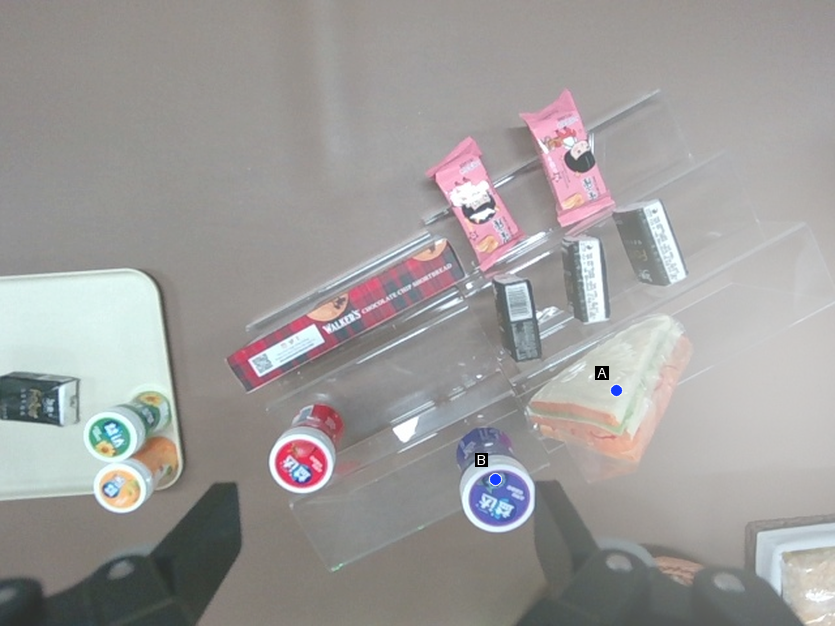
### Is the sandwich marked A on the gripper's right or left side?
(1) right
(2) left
1

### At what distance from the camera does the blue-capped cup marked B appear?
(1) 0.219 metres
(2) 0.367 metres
2

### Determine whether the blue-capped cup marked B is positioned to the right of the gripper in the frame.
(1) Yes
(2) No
1

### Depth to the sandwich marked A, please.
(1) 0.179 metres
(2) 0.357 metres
2

